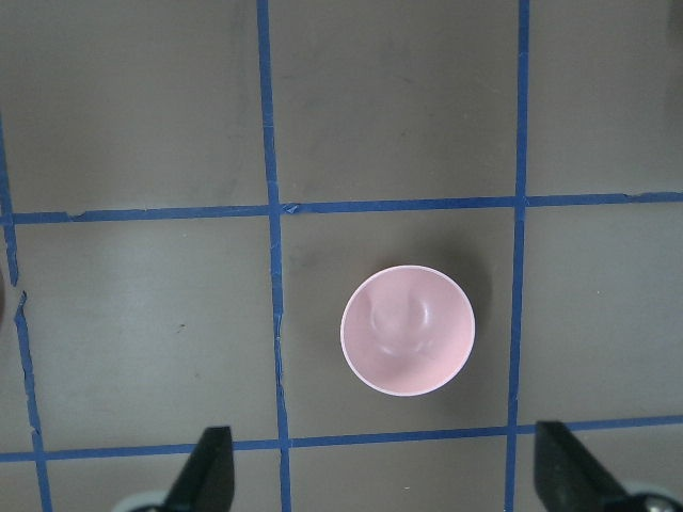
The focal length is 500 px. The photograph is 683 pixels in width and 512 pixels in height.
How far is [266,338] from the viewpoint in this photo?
0.48 metres

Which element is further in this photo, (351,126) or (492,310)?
(492,310)

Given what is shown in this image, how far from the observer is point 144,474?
501mm

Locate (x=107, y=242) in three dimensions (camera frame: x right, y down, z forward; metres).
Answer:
(-0.219, -0.014, 0.460)

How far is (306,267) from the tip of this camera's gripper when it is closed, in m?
0.32

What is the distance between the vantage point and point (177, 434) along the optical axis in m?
0.50

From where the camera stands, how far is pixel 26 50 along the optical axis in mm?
429

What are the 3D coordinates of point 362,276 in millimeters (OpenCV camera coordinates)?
(19, 18, 481)

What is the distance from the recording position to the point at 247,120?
0.45 meters

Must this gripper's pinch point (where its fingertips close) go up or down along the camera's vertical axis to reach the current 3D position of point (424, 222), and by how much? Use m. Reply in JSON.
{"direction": "up", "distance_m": 0.092}

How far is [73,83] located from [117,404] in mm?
304

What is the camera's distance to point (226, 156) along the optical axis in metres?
0.45

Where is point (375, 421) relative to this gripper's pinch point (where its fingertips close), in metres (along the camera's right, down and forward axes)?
(0.021, 0.110, 0.346)

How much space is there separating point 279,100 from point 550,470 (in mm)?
389

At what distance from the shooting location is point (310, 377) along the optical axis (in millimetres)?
495

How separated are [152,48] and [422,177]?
0.27 meters

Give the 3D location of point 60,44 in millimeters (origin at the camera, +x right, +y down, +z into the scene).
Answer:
(-247, -186, 430)

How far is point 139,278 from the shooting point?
18.41 inches

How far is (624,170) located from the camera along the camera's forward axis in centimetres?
47.6

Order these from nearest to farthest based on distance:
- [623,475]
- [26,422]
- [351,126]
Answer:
1. [351,126]
2. [26,422]
3. [623,475]

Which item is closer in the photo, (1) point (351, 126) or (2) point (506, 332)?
(1) point (351, 126)

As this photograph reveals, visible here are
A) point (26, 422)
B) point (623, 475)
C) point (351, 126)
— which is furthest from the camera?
point (623, 475)

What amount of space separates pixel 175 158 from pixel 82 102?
0.09m

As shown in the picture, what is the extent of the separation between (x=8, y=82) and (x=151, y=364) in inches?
11.17

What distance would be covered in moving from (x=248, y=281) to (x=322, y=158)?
0.14m

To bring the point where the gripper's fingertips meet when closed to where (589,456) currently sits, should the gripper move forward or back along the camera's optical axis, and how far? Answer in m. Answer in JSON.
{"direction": "back", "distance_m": 0.037}

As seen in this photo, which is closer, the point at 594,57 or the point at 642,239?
the point at 594,57
